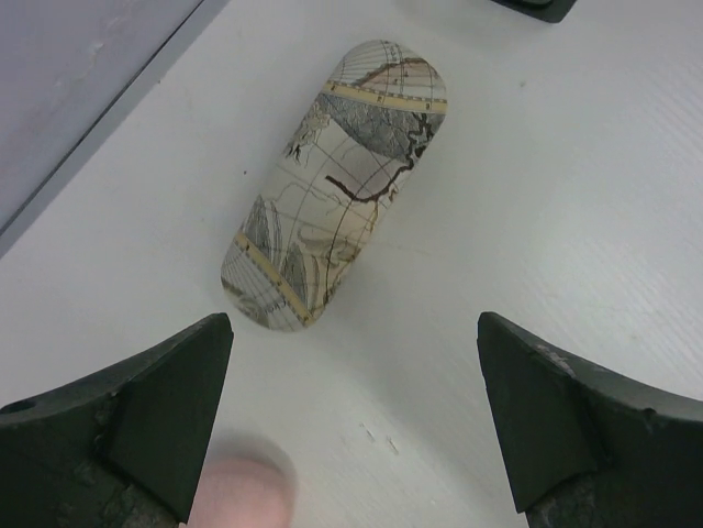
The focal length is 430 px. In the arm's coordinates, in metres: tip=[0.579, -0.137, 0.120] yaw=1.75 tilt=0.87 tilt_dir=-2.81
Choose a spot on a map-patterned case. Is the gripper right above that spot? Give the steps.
Map-patterned case: at (363, 138)
Where the gripper would land: (383, 293)
Error right in the picture ~ -0.005 m
Error up in the picture ~ 0.077 m
Picture right, in the arm's axes = (cos(yaw), sin(yaw)) = (cos(1.75), sin(1.75)) = (-0.178, 0.984)
Picture up, in the arm's axes = (-sin(yaw), cos(yaw)) = (-0.984, -0.178)
Move = error right * picture right + error up * picture up = -0.005 * (-0.178, 0.984) + 0.077 * (-0.984, -0.178) = (-0.075, -0.019) m
New position = tip + move = (0.579, -0.137) + (-0.075, -0.019) = (0.504, -0.156) m
Distance to move = sqrt((-0.075)**2 + (-0.019)**2) = 0.077 m
Lined up (within 0.02 m)? 0.077 >= 0.02, so no
